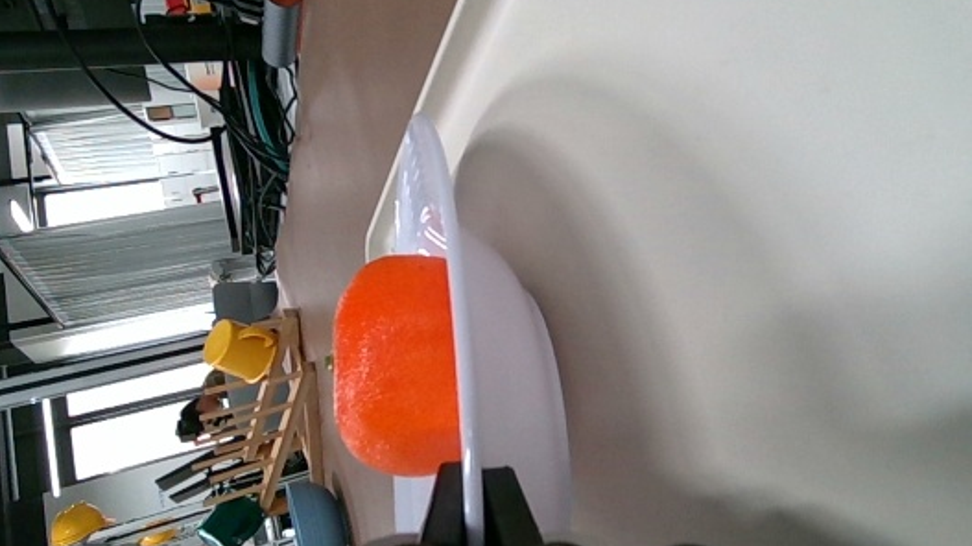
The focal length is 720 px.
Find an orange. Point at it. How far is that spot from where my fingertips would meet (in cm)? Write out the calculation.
Where the fingertips would meet: pixel (486, 500), depth ≈ 16.4 cm
Orange: pixel (395, 404), depth ≈ 20.4 cm
Ahead = object depth − fingertip depth = 20.4 − 16.4 = 4.0 cm
Right of the fingertips ≈ -2.9 cm
Down from the fingertips ≈ -1.3 cm
Total distance = √(ahead² + right² + down²) = √(4.0² + (-2.9)² + (-1.3)²) = 5.1 cm
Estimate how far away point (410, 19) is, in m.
0.327
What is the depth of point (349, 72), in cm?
45.8
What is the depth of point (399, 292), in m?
0.214
